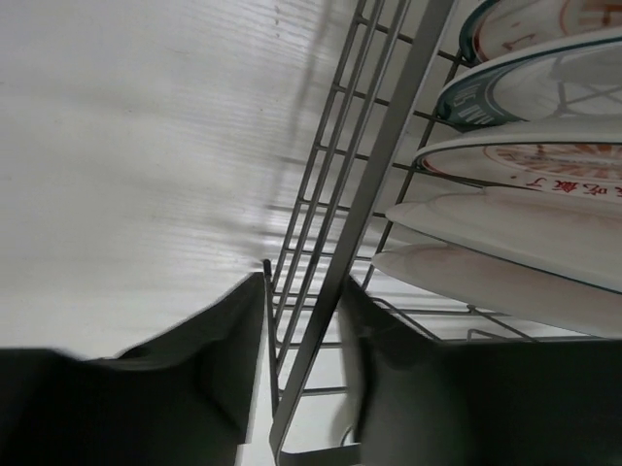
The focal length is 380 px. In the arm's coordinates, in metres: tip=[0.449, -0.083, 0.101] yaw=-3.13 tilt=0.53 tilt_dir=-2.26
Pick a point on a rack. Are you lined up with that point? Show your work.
Rack: at (335, 274)
Spot straight below the gripper: (298, 279)
Error right in the picture ≈ 0.002 m
Error up in the picture ≈ 0.022 m
Picture right, in the arm's axes = (cos(yaw), sin(yaw)) = (cos(-3.13), sin(-3.13)) = (-1.000, -0.012)
Picture up, in the arm's axes = (-sin(yaw), cos(yaw)) = (0.012, -1.000)
Move = error right × picture right + error up × picture up = 0.002 × (-1.000, -0.012) + 0.022 × (0.012, -1.000) = (-0.002, -0.022) m
New position = tip + move = (0.449, -0.083) + (-0.002, -0.022) = (0.447, -0.105) m
Length of the move = √((-0.002)² + (-0.022)²) = 0.022 m
Lined up (within 0.02 m)? 0.022 ≥ 0.02, so no
